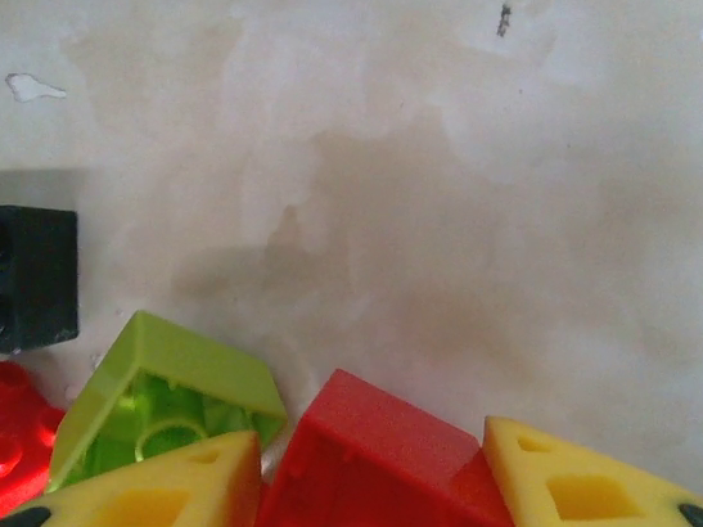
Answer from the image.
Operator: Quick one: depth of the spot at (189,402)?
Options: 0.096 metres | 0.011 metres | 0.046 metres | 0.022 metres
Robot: 0.096 metres
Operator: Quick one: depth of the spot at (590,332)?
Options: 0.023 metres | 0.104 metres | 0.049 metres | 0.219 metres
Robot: 0.104 metres
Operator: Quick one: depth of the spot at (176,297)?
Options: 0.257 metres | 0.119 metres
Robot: 0.119 metres
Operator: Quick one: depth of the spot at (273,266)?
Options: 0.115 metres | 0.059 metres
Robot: 0.115 metres
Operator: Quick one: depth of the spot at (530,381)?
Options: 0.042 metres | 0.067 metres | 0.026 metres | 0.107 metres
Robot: 0.107 metres
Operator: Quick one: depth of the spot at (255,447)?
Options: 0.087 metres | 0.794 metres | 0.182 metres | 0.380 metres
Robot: 0.087 metres
